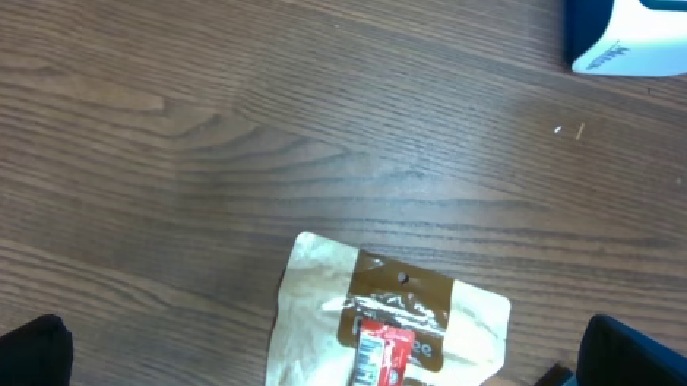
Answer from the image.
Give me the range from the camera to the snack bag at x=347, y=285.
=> approx. 12.4 inches
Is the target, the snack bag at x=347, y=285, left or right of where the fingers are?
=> right
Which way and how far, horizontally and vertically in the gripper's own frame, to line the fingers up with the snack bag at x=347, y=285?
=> 0.7 inches right, 5.2 inches down
